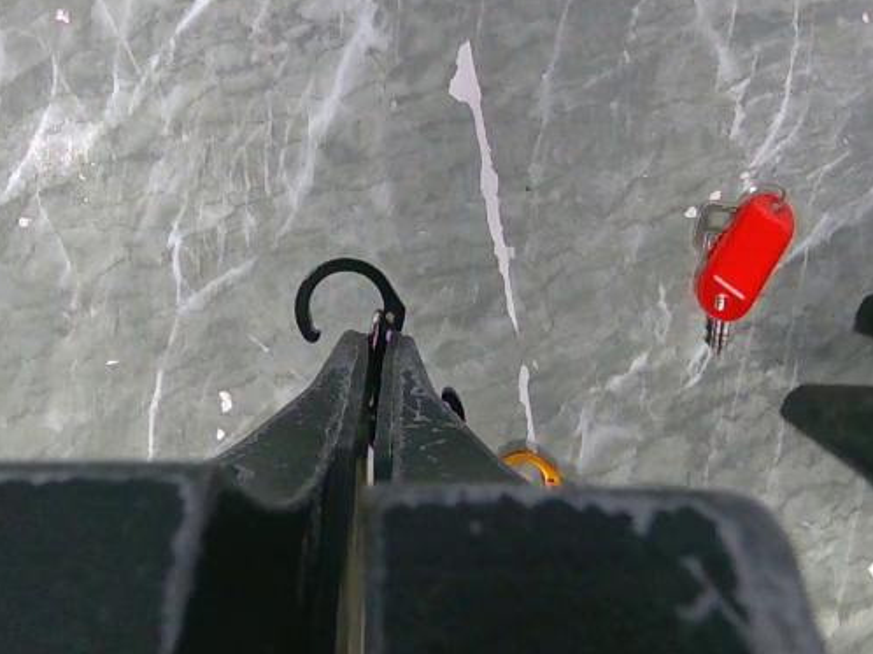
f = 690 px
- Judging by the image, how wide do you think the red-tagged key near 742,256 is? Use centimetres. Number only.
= 2.3
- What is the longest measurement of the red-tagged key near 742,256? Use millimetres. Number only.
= 49
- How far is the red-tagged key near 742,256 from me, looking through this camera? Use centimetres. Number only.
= 23.7
